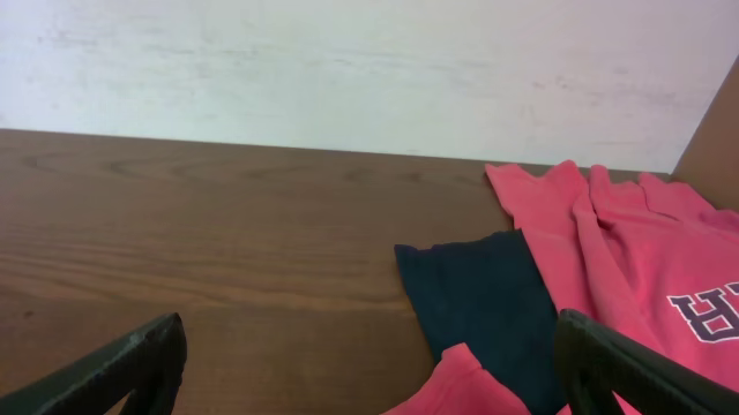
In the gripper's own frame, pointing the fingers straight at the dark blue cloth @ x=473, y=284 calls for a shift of 10.1 cm to the right and 14.4 cm down.
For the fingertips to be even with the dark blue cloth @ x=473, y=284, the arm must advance 22.1 cm.
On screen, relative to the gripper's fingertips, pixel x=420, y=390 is lower.
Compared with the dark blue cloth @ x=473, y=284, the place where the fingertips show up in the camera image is lower.
